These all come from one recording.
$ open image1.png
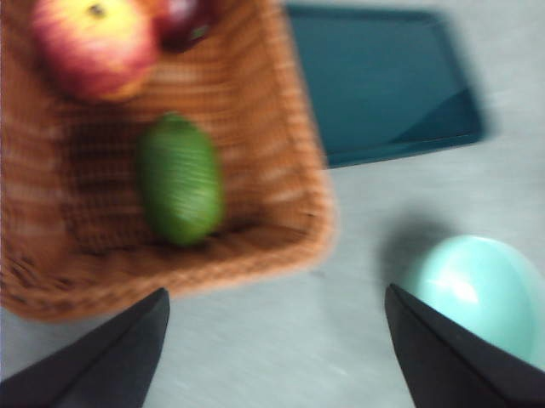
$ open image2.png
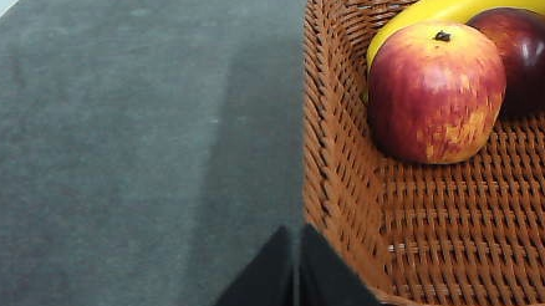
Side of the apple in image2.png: right.
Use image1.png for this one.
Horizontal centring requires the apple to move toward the right.
